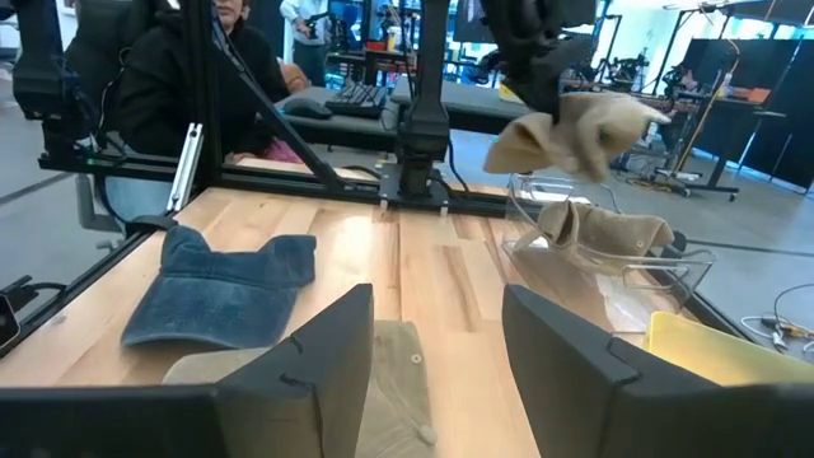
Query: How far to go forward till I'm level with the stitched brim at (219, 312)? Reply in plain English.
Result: The remaining forward travel before the fingers are even with the stitched brim at (219, 312) is 24 cm.
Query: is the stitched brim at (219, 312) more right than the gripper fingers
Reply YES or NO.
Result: NO
